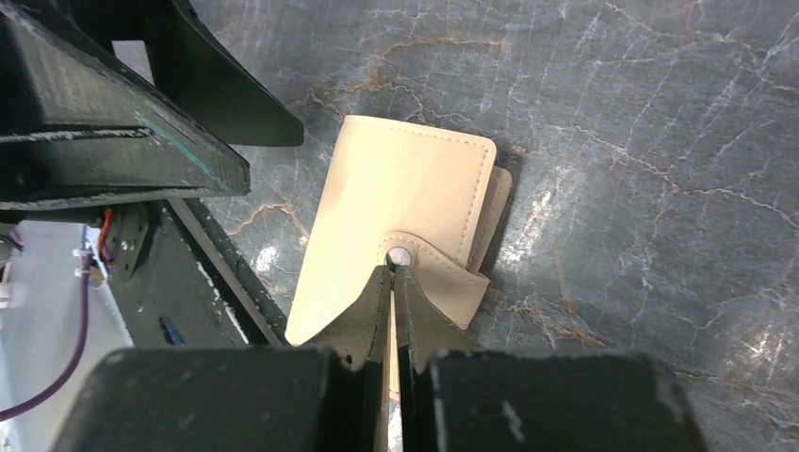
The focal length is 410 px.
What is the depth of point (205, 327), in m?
0.278
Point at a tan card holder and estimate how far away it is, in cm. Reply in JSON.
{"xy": [417, 187], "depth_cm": 15.4}
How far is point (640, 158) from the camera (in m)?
0.129
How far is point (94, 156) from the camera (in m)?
0.140
